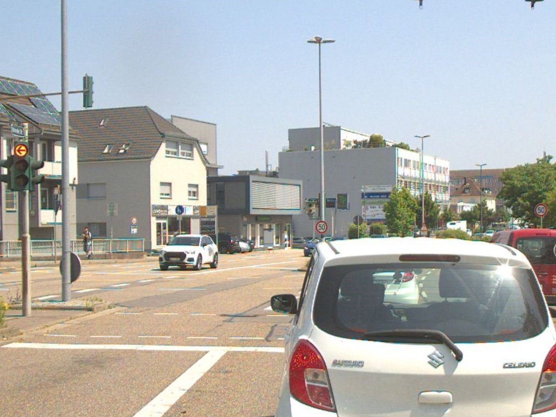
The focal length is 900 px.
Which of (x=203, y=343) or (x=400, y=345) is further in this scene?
(x=203, y=343)

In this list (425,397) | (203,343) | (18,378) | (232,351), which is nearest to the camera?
(425,397)

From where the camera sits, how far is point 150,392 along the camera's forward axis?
9.01m

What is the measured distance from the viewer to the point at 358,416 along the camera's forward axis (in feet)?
14.3

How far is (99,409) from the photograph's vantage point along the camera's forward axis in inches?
322

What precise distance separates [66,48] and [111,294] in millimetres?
6982

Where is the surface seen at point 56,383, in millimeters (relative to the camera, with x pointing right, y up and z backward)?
(-2329, -1758, -9468)

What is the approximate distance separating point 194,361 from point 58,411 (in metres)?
3.49

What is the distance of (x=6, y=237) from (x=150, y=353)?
164 ft

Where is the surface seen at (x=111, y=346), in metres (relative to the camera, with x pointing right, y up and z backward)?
(-2.37, -1.87, -12.81)

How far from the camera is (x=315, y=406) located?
4.36m

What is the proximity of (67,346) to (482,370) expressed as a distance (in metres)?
9.47

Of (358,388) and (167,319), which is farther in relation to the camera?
(167,319)

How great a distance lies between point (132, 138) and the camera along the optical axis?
257 feet

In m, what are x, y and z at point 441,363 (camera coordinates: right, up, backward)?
(0.79, -0.72, -4.32)

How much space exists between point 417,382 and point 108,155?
246ft

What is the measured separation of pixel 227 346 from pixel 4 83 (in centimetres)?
5524

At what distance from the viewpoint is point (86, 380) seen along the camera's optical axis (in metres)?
9.72

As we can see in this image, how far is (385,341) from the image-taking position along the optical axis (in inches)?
172

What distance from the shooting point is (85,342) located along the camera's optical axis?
43.5 ft

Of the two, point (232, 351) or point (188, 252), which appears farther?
point (188, 252)

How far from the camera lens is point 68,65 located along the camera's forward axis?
63.3ft

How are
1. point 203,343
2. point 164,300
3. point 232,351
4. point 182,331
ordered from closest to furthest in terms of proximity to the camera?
1. point 232,351
2. point 203,343
3. point 182,331
4. point 164,300
